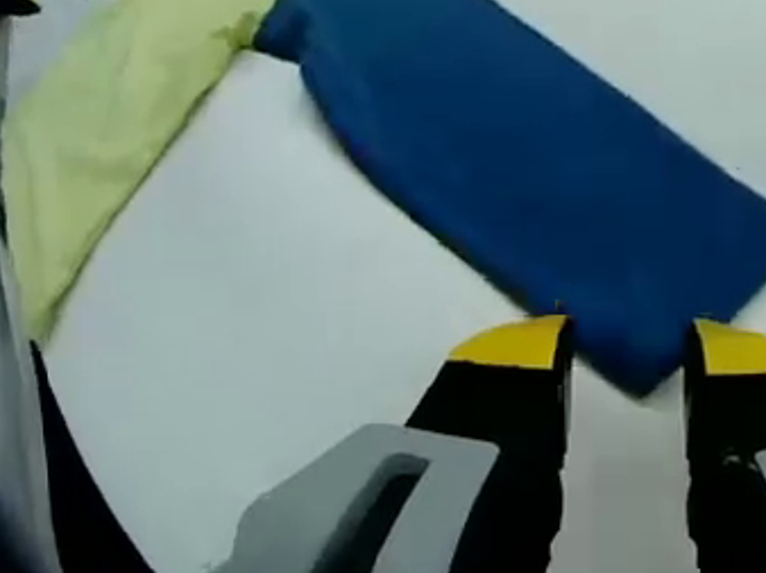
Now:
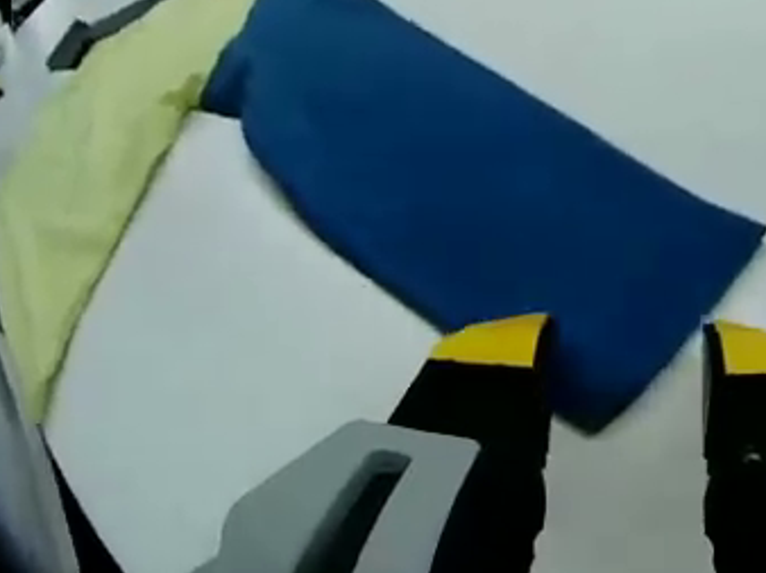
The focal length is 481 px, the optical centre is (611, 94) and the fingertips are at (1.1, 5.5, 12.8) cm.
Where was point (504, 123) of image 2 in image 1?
[561, 99]
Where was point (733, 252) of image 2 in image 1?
out of view
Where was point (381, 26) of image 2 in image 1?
out of view
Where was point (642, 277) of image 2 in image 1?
[691, 258]
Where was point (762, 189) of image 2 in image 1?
out of view
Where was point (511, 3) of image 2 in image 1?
out of view
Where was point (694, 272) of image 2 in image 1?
[735, 261]
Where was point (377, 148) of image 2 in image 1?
[441, 107]
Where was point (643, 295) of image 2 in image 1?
[691, 275]
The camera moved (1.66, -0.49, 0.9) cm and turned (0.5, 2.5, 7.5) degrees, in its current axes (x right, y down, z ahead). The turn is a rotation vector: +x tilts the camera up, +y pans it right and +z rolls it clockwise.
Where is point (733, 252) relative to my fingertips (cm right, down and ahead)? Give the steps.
Match in image 1: out of view, so can't triangulate
Depth ≈ 13.9 cm
Right of the camera ≈ 3.7 cm
Down from the camera ≈ 4.9 cm
From the fingertips = (right, down, depth) − fingertips = (3.7, 4.9, 13.9) − (1.1, 5.5, 12.8) = (2.6, -0.6, 1.1) cm
Between the fingers? maybe
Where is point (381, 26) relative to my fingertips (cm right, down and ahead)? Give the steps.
Match in image 1: out of view, so can't triangulate
Depth ≈ 24.2 cm
Right of the camera ≈ -12.7 cm
Down from the camera ≈ -3.8 cm
From the fingertips = (right, down, depth) − fingertips = (-12.7, -3.8, 24.2) − (1.1, 5.5, 12.8) = (-13.8, -9.3, 11.4) cm
Between the fingers? no
